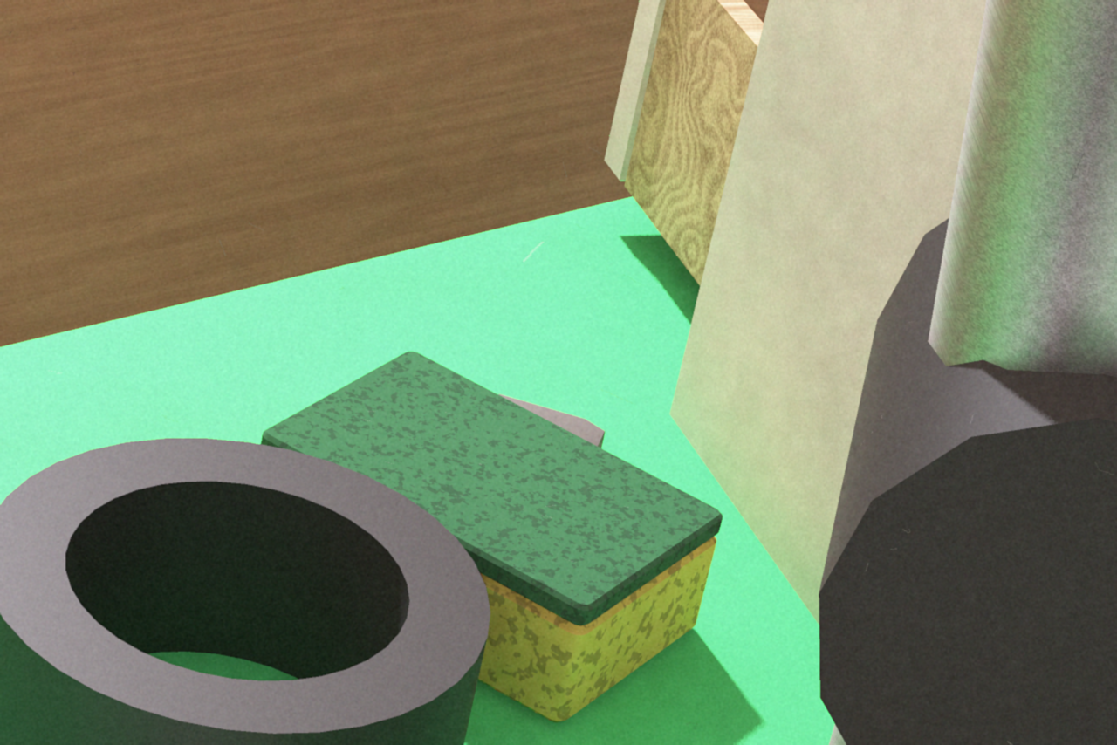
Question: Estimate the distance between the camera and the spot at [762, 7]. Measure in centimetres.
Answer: ~104.5cm

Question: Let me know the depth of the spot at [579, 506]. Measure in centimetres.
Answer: ~87.8cm

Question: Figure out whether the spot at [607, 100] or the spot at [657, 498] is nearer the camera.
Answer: the spot at [657, 498]

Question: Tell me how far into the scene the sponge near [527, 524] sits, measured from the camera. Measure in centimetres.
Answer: ~86.6cm

